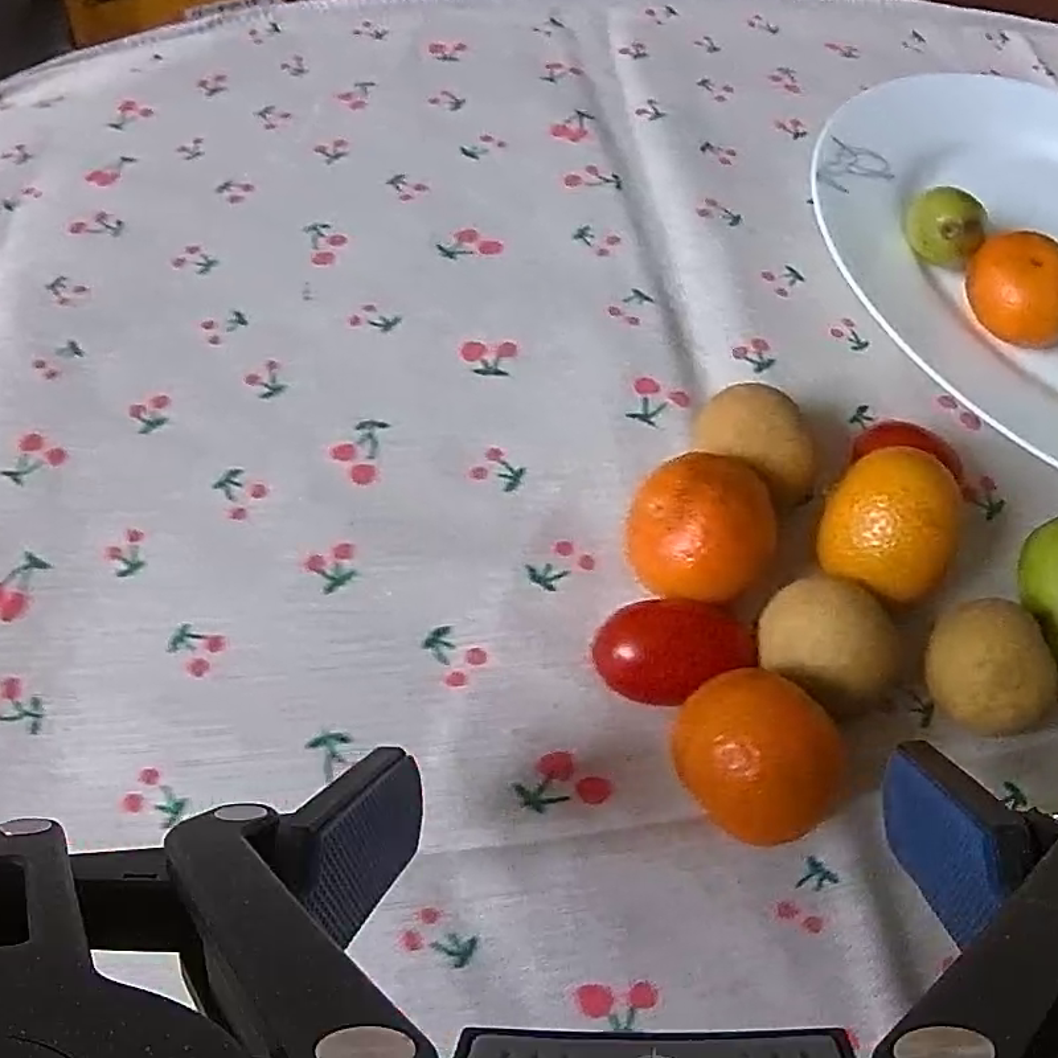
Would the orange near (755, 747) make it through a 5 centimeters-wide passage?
yes
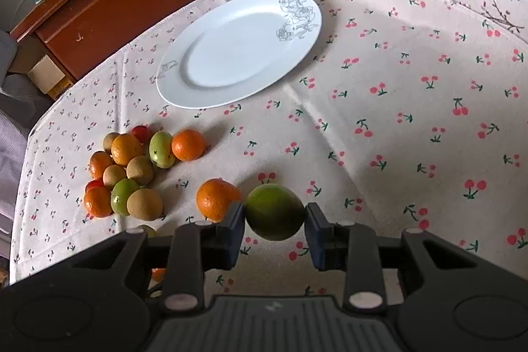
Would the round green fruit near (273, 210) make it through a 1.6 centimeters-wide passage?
no
